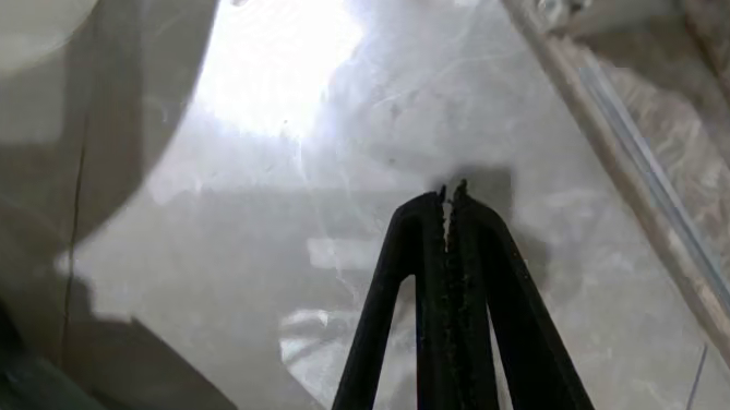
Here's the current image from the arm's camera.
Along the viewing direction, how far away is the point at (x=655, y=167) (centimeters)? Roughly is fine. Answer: 59
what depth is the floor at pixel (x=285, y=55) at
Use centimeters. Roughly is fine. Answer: 62
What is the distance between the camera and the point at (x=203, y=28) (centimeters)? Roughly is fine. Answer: 61
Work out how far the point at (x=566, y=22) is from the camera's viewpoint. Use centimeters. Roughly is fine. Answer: 55
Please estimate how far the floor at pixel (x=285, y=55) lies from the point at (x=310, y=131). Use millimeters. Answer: 69
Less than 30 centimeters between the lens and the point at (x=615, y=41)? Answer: no
